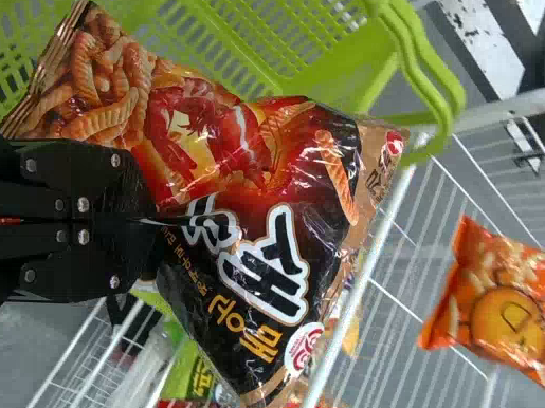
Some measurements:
1. Can you tell me which is farther away, point 125,90 or point 29,325?
Point 29,325
2. What's the z-distance of the spicy shrimp crackers at 260,158 from the camera?
~7.8 in
3. the depth at point 278,273?
~6.8 in
4. How much distance separates the camera from point 28,204?
~4.5 in
